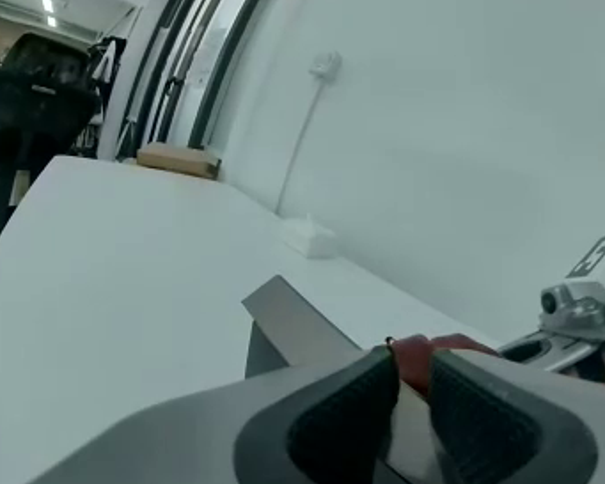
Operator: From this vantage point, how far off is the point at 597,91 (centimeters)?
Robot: about 27.8 cm
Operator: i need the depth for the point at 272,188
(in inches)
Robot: about 36.5 in
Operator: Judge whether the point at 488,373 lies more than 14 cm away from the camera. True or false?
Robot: false
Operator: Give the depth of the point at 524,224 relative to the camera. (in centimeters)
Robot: about 41.3 cm
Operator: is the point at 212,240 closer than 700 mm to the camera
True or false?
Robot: true
